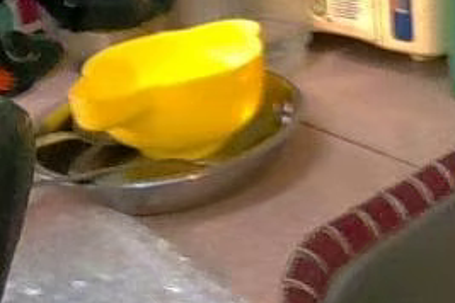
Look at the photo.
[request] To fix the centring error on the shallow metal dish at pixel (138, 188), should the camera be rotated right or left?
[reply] Left.
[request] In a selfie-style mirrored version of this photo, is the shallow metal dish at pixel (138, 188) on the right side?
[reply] Yes.
